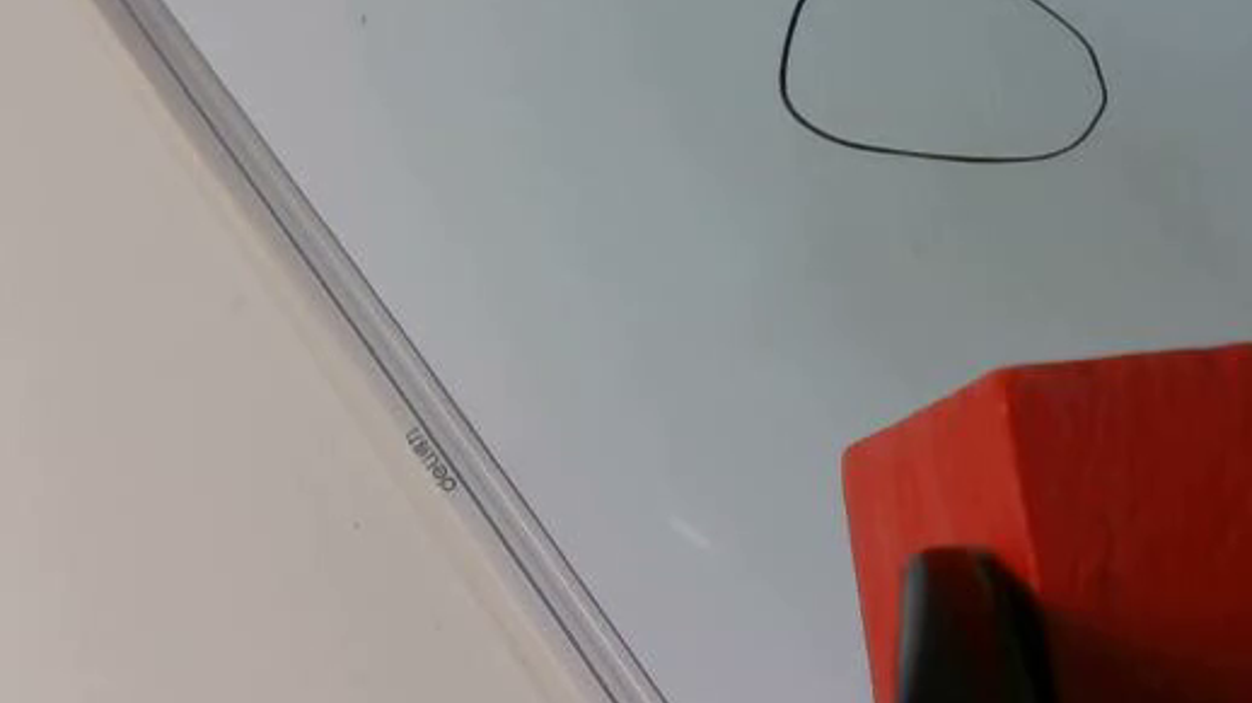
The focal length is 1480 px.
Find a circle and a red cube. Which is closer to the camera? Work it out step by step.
Circle: at (943, 59), depth ~ 49.3 cm
Red cube: at (1233, 554), depth ~ 11.4 cm
Depths: 11.4 < 49.3
Answer: red cube
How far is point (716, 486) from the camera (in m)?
0.407
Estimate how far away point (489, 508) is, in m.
0.401
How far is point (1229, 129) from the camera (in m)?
0.487
